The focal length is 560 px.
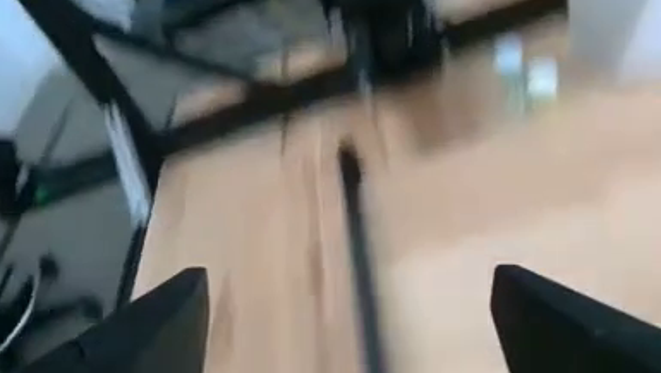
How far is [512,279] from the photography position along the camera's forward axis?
98 mm

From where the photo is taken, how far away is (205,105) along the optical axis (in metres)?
0.852

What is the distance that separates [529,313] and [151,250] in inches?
24.90

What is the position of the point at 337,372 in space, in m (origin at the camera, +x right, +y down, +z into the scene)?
(0.005, 0.155, 0.462)

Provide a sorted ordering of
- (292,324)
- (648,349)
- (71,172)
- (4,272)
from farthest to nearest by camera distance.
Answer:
1. (71,172)
2. (4,272)
3. (292,324)
4. (648,349)

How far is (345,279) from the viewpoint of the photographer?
0.526 metres

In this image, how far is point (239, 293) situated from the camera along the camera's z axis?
1.857ft

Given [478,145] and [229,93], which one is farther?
[229,93]

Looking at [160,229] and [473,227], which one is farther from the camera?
[160,229]

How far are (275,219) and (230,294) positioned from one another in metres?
0.102

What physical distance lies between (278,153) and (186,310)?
628mm

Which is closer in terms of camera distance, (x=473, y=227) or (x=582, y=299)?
(x=582, y=299)

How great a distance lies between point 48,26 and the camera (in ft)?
2.120

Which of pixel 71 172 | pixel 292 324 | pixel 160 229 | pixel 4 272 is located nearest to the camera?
pixel 292 324

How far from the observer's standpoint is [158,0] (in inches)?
42.19

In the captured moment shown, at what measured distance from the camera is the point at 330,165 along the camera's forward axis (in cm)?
65.4

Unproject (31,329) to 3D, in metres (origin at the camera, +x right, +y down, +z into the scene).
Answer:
(-0.361, 0.172, 0.650)

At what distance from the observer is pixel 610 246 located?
11.27 inches

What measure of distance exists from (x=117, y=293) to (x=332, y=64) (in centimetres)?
41.0

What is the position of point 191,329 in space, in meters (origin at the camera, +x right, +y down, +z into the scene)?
(-0.023, 0.023, 0.089)

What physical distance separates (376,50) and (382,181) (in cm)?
35.3

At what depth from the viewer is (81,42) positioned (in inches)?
26.34

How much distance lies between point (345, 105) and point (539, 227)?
1.465ft
